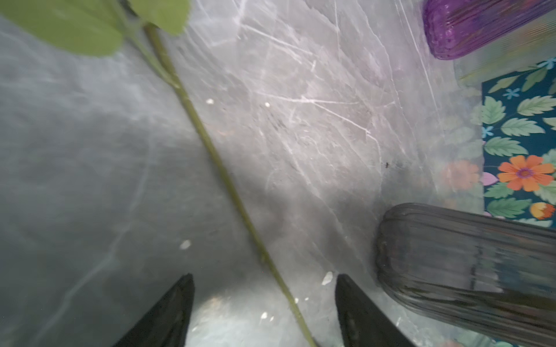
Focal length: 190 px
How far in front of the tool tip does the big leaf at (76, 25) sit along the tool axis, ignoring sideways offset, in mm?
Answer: 33 millimetres in the pointing direction.
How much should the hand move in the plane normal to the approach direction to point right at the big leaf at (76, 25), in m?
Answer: Move 0.074 metres left and 0.103 metres up.
